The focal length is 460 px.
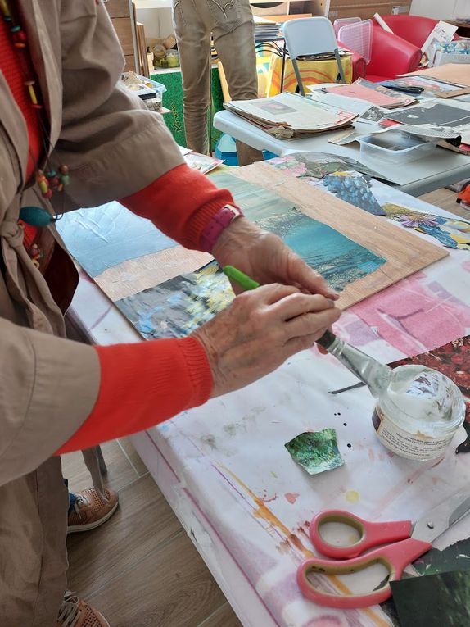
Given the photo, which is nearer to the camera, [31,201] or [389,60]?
[31,201]

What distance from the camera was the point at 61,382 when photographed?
1.28ft

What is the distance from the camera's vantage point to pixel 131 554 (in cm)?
117

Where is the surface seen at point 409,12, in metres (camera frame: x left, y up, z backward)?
(-1.79, 3.08, -4.73)

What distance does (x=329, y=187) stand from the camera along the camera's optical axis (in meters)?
1.10

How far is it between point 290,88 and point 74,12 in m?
3.01

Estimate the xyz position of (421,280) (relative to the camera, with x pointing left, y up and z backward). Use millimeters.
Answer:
(-328, 58, -812)

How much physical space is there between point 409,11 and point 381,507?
561cm

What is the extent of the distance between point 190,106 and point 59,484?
2145 millimetres

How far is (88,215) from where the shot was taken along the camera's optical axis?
100cm

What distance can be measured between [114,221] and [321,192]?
468 millimetres

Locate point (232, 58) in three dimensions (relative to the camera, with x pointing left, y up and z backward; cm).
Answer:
(1, 118, -214)

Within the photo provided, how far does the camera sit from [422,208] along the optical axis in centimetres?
105

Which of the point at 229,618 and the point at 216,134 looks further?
the point at 216,134

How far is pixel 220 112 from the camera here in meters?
1.58

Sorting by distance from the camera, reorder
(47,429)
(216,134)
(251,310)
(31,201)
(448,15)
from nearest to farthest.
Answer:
(47,429), (251,310), (31,201), (216,134), (448,15)

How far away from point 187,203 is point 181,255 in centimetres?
22

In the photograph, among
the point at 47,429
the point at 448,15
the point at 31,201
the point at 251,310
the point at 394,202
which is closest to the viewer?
the point at 47,429

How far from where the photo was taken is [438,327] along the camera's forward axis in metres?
0.72

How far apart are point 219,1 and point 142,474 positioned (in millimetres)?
1982

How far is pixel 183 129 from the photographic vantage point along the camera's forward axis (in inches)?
125

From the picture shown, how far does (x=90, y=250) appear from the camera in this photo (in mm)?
883
